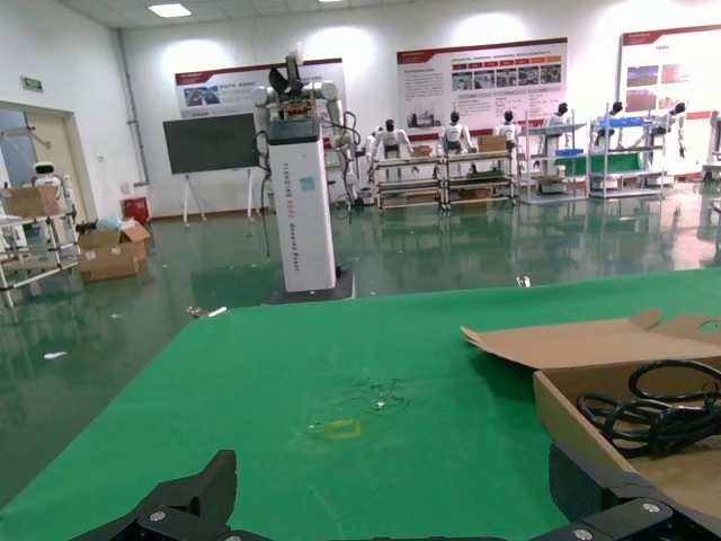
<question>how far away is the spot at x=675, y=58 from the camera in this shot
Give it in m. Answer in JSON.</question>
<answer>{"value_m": 5.98}</answer>
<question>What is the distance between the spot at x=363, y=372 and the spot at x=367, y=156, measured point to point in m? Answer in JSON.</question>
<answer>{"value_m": 5.61}</answer>
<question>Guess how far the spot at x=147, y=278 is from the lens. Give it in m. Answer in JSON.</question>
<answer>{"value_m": 4.02}</answer>
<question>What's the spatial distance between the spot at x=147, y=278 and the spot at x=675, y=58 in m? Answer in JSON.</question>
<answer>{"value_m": 7.22}</answer>
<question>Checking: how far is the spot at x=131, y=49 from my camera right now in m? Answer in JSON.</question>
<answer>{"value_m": 6.44}</answer>
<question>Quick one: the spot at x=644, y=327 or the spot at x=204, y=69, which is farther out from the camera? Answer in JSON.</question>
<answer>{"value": "spot at x=204, y=69"}</answer>
